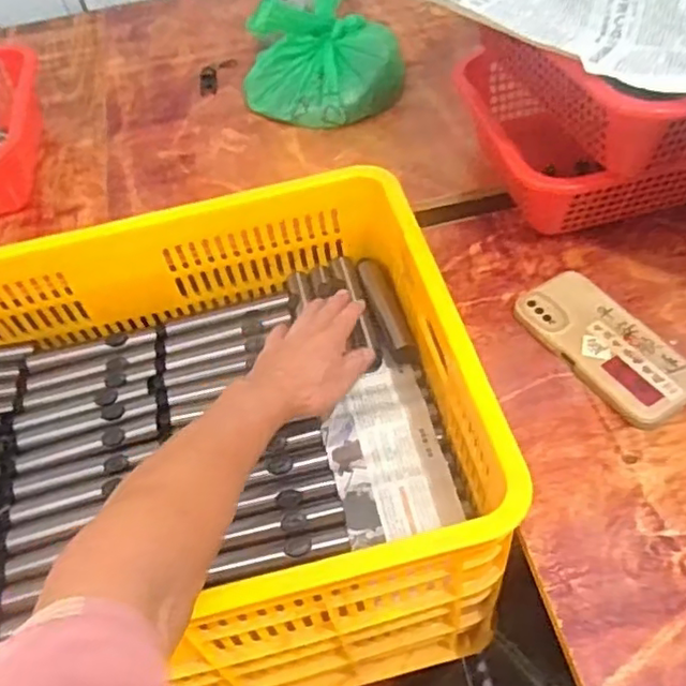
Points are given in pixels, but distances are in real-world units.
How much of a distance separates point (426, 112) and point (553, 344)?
0.39m

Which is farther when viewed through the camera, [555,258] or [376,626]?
[555,258]

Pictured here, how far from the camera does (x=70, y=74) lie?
982 mm

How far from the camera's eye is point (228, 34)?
103.1 centimetres

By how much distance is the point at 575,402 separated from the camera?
561mm

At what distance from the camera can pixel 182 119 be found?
0.89 meters

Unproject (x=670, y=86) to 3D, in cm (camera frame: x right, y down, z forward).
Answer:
(24.7, -19.3, 50.2)

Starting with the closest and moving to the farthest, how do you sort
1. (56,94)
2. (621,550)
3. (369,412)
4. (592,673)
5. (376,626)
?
(592,673), (621,550), (376,626), (369,412), (56,94)

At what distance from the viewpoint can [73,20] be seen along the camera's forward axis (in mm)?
1091

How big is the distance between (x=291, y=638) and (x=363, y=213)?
421mm

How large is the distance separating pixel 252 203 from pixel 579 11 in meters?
0.35

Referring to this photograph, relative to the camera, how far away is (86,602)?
0.30m

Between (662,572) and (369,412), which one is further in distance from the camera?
(369,412)

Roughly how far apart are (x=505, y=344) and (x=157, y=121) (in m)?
0.57

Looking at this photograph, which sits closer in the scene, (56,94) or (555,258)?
(555,258)

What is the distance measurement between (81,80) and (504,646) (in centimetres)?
107.2

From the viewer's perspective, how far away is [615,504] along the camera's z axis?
505 millimetres

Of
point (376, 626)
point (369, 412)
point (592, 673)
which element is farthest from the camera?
point (369, 412)

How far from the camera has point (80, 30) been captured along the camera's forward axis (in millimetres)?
1067

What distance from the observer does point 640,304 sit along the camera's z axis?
2.025ft

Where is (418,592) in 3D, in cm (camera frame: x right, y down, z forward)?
(5.9, 19.6, 51.1)

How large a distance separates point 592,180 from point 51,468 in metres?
0.57

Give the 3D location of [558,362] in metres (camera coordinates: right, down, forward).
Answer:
(0.192, 0.018, 0.583)
